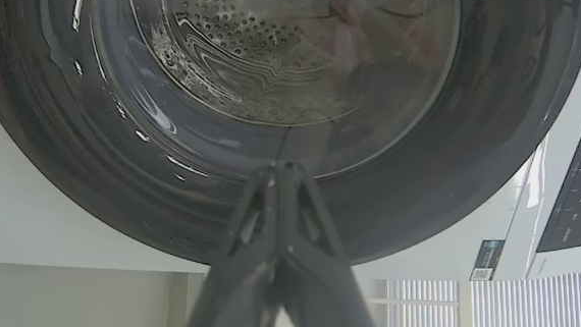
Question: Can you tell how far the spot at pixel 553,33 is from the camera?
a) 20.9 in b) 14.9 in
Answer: b

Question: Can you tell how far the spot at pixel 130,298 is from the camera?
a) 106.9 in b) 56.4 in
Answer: b

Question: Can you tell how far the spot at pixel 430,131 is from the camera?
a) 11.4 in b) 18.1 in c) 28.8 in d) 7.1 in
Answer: b

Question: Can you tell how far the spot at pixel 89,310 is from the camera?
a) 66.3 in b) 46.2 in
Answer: b

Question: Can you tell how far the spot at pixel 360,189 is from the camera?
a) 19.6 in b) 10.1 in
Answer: a

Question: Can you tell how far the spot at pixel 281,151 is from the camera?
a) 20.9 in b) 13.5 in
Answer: a

